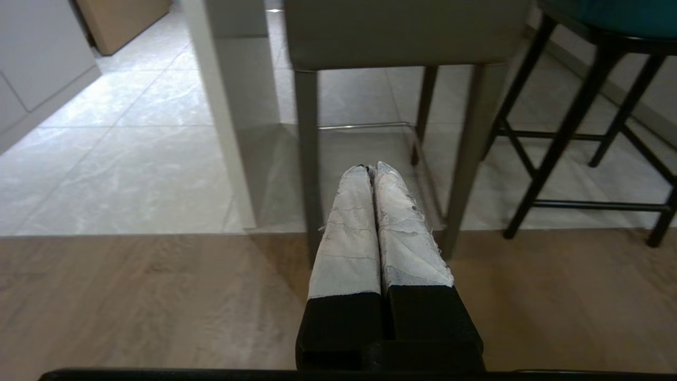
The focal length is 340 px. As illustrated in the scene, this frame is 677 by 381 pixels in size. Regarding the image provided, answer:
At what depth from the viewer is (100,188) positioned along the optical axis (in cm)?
113.4

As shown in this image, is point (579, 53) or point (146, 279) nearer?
point (146, 279)

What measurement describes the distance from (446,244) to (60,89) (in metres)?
1.784

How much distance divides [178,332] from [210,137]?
2.667ft

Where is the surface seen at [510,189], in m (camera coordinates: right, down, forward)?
(0.566, -0.018, 1.128)

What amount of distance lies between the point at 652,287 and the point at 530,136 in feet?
1.767

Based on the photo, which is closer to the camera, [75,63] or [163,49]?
[75,63]

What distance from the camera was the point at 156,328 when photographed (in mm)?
781

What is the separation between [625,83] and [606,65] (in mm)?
1044

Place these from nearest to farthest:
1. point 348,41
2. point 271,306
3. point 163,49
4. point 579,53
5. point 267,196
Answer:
point 348,41
point 271,306
point 267,196
point 579,53
point 163,49

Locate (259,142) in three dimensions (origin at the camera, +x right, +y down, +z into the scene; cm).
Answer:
(-23.5, -15.9, 102.9)

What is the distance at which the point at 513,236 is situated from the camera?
0.965 meters

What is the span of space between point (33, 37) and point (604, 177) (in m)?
2.278

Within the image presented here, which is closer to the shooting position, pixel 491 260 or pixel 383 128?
pixel 491 260

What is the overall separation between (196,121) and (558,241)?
1396 millimetres

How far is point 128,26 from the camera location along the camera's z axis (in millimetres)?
2194

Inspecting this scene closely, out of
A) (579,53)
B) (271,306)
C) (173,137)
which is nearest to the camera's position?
(271,306)

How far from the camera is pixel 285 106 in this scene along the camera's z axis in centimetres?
152.5

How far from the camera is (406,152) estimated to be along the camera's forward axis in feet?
4.226

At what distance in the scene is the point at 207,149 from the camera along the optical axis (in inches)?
51.41

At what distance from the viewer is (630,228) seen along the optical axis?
39.37 inches

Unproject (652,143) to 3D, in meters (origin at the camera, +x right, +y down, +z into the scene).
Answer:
(1.224, -0.203, 1.325)

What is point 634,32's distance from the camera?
61.1 cm
